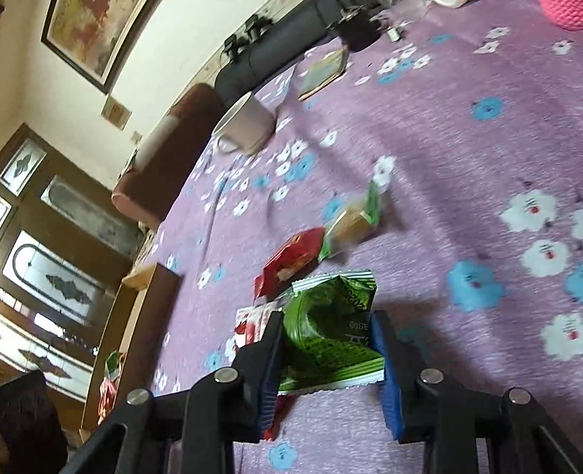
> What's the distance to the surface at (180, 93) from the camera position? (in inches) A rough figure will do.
It's roughly 74 in from the lens.
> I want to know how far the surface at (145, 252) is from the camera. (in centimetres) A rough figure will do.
Somewhere near 248 cm.
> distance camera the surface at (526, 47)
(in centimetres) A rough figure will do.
That's 14 cm.
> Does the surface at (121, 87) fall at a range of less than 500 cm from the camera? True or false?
true
